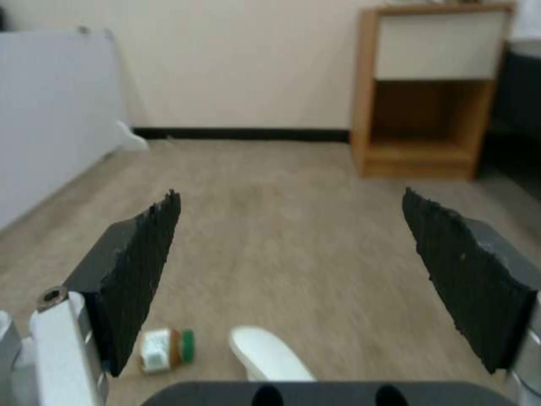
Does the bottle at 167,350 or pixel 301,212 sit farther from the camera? Pixel 301,212
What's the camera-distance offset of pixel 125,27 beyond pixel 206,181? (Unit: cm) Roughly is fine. 18 centimeters
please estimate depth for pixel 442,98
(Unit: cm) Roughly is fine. 116 centimeters
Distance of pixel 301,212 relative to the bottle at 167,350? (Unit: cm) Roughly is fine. 51 centimeters
